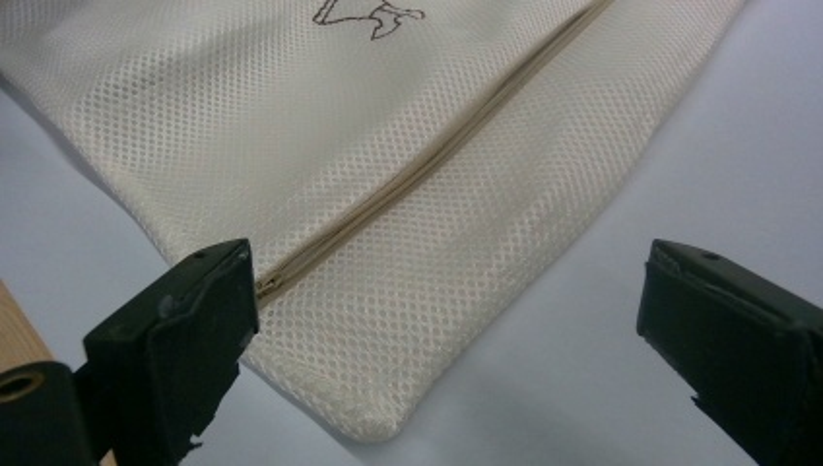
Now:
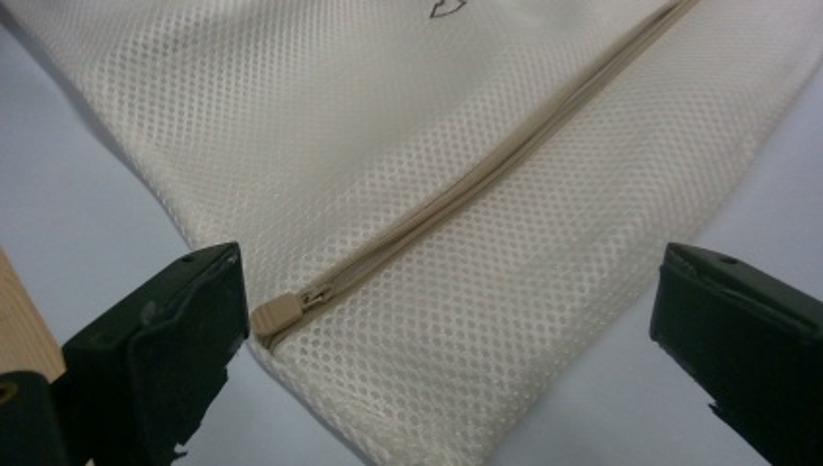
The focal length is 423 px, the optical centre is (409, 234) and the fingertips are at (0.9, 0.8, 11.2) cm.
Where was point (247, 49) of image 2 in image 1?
[208, 81]
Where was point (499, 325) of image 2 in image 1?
[426, 293]
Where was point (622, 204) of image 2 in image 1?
[535, 183]
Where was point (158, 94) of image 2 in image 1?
[130, 126]
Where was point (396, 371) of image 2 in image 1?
[339, 340]
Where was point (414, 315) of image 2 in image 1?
[353, 291]
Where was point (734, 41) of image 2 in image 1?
[637, 36]
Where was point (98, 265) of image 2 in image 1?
[82, 279]
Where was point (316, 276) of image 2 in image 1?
[268, 267]
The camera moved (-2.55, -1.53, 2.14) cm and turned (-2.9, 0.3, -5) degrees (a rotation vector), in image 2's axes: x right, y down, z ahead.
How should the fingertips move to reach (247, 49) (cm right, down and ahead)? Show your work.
Match in image 1: (208, 81)
Lens distortion: small
With the camera's turn undone = (208, 81) rotated by (2.9, -0.3, 5) degrees = (216, 38)
Disparity in x = 216 - 247 = -31 px
Pixels from centre = 216 - 409 = -193 px
Depth = (focal length * move right - pixels from centre * move ahead) / disparity = (423 * (-2.55) - (-193) * 2.14) / (-31) = (-1078.65 - (-413.02)) / (-31) = -665.63 / (-31) = 21.5 cm
Right of the camera = (x - centre x) * depth / focal length = (247 - 409) * 21.5 / 423 = -8.2 cm
Down from the camera = (y - centre y) * depth / focal length = (49 - 234) * 21.5 / 423 = -9.4 cm
From the fingertips = (right, down, depth) - fingertips = (-8.2, -9.4, 21.5) - (0.9, 0.8, 11.2) = (-9.1, -10.2, 10.3) cm
Between the fingers? no
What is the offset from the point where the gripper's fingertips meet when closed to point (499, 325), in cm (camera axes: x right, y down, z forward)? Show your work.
Match in image 1: (426, 293)
Lens distortion: small
With the camera's turn undone = (426, 293) rotated by (2.9, -0.3, 5) degrees = (419, 272)
Disparity in x = 419 - 499 = -80 px
Pixels from centre = 419 - 409 = 10 px
Depth = (focal length * move right - pixels from centre * move ahead) / disparity = (423 * (-2.55) - 10 * 2.14) / (-80) = (-1078.65 - 21.4) / (-80) = -1100.05 / (-80) = 13.8 cm
Right of the camera = (x - centre x) * depth / focal length = (499 - 409) * 13.8 / 423 = 2.9 cm
Down from the camera = (y - centre y) * depth / focal length = (325 - 234) * 13.8 / 423 = 3.0 cm
From the fingertips = (right, down, depth) - fingertips = (2.9, 3.0, 13.8) - (0.9, 0.8, 11.2) = (2.0, 2.2, 2.6) cm
Between the fingers? no
